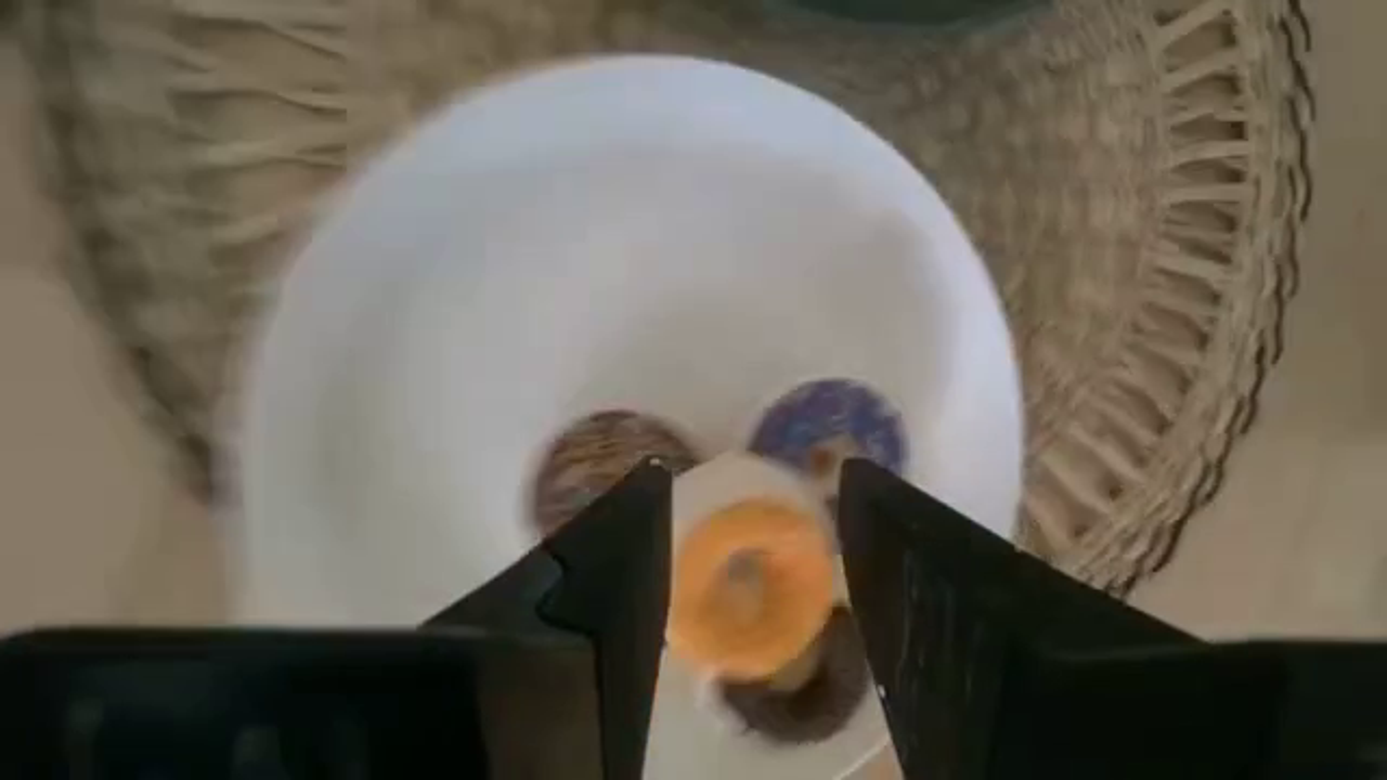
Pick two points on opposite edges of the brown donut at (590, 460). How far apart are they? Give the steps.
True size ≈ 3.9 cm
Edge pixels: (532, 491), (669, 427)
Size in the image = √((669 - 532)² + (491 - 427)²) = 151 px
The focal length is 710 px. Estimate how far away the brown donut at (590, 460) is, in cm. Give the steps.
Distance = focal length × true size / size in the image = 710 × 3.9 / 151 = 18.3 cm
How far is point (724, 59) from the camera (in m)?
0.195
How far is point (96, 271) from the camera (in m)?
0.162
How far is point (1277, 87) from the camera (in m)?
0.244
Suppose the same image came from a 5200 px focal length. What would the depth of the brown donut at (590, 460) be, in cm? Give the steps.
Distance = focal length × true size / size in the image = 5200 × 3.9 / 151 = 134.3 cm
